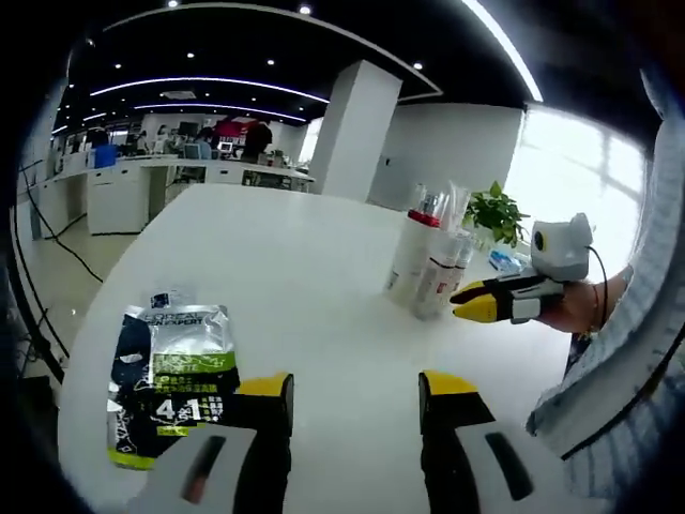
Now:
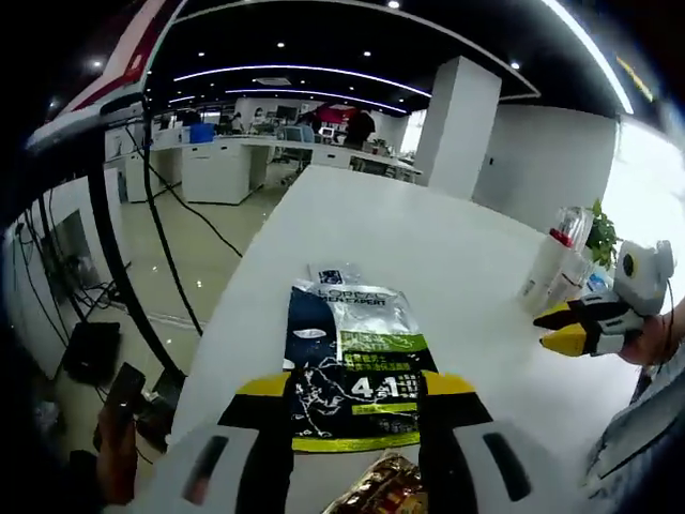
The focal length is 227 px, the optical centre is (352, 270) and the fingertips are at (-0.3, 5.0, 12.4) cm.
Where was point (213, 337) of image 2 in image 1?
[71, 365]
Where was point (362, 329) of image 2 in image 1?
[173, 351]
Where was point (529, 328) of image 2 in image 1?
[402, 320]
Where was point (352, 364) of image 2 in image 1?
[161, 386]
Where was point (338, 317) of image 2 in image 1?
[154, 340]
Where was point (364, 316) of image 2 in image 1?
[177, 337]
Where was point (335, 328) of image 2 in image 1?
[150, 351]
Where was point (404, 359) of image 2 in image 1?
[212, 380]
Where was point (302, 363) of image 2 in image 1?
[123, 386]
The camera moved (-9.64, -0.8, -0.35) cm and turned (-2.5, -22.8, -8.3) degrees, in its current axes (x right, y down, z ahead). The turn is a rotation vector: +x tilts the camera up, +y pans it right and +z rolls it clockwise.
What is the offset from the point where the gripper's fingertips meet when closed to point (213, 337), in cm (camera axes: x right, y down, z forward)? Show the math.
Same point in image 1: (71, 365)
Lens distortion: too large to triangulate
Depth ≈ 14.1 cm
Right of the camera ≈ -10.4 cm
Down from the camera ≈ 5.0 cm
Offset = (right, down, depth) - fingertips = (-10.4, 5.0, 14.1) - (-0.3, 5.0, 12.4) = (-10.1, 0.0, 1.7) cm
Between the fingers? no
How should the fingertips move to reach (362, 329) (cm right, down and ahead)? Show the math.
Same point in image 1: (173, 351)
Lens distortion: too large to triangulate
Depth ≈ 18.4 cm
Right of the camera = (x - centre x) · depth / focal length = (362 - 352) · 18.4 / 227 = 0.8 cm
Down from the camera = (y - centre y) · depth / focal length = (329 - 270) · 18.4 / 227 = 4.8 cm
Offset = (right, down, depth) - fingertips = (0.8, 4.8, 18.4) - (-0.3, 5.0, 12.4) = (1.1, -0.2, 6.0) cm
Between the fingers? no
